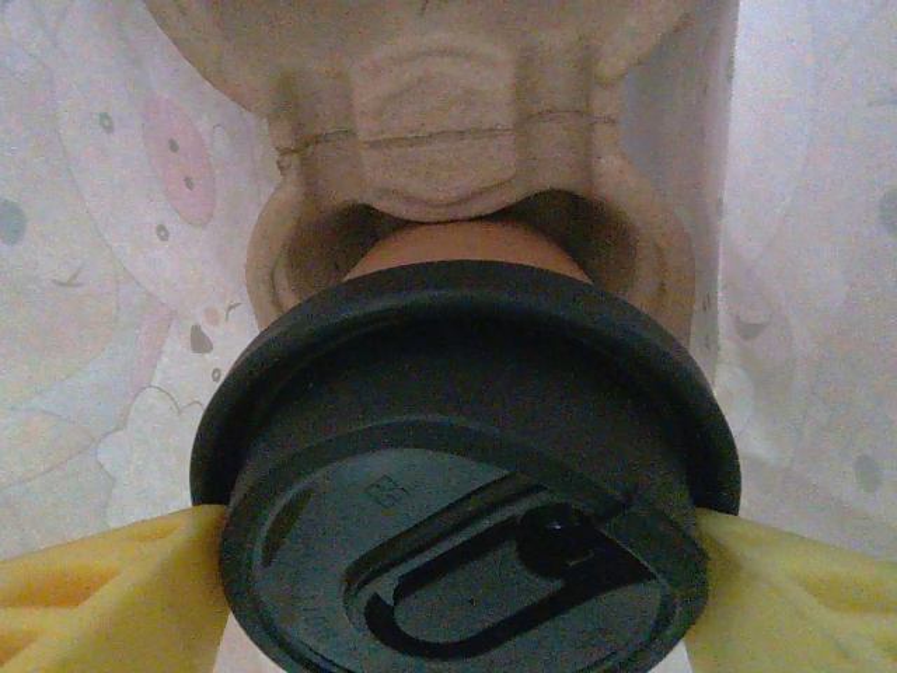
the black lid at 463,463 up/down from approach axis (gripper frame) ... 2.7 centimeters up.
